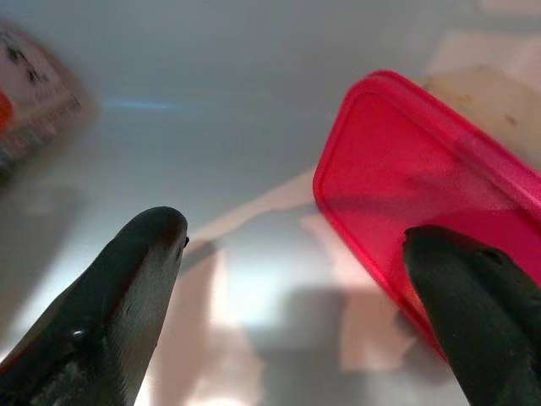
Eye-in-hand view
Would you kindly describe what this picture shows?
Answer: Two dark gripper fingers reach over a shiny, pale surface, with a red, rounded-corner box-like object on the right and a blurry printed item at the upper left.
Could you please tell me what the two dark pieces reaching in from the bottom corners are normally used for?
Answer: Grasping and picking things up
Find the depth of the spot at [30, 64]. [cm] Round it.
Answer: about 13 centimeters
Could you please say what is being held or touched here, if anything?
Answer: Nothing is clasped between the fingers, though the right one overlaps the red object and may be touching it.
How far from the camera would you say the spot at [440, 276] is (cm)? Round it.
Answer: about 8 centimeters
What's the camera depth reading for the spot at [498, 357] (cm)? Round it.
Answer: about 7 centimeters
